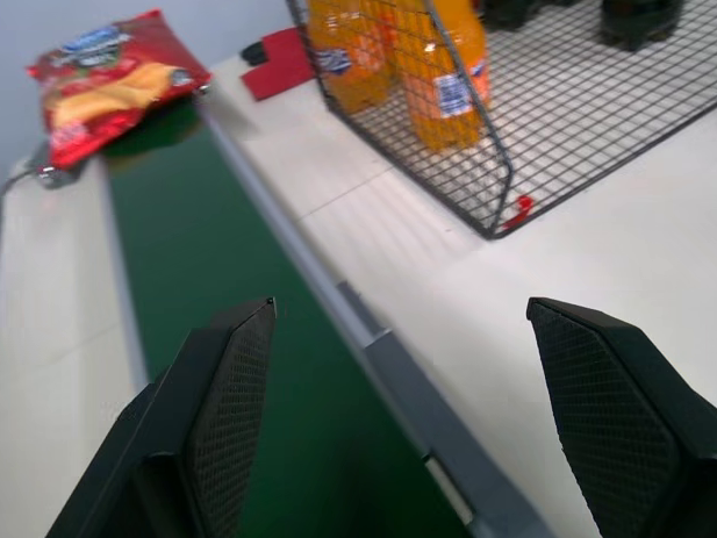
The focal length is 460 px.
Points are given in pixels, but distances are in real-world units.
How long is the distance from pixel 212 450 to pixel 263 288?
151 mm

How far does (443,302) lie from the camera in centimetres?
26.8

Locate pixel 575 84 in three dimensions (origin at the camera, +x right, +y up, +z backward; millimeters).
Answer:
(176, 150, -371)

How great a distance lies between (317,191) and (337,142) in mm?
67

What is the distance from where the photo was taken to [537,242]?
278 millimetres

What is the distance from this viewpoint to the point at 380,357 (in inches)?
6.64

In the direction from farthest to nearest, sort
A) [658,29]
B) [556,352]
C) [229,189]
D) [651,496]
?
[658,29] > [229,189] > [556,352] > [651,496]

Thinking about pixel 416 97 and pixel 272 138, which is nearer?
pixel 416 97

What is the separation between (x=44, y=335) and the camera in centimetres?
36.8

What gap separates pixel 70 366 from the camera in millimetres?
335

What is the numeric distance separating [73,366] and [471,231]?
0.982 ft

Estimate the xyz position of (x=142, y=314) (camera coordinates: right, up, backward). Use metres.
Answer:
(-0.107, -0.023, -0.228)

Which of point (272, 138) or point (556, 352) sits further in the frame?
point (272, 138)

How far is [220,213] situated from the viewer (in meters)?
0.27

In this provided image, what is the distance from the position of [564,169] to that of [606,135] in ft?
0.15

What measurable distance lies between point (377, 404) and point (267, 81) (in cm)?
47.1

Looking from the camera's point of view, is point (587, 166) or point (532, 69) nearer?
point (587, 166)

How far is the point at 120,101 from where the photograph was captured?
0.41 meters

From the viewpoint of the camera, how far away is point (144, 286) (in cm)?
24.2

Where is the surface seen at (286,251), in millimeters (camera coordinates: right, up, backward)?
(-35, 8, -226)

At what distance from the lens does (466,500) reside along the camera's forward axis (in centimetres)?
13.2

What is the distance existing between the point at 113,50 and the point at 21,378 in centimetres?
32.2

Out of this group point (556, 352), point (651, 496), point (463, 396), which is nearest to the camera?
point (651, 496)
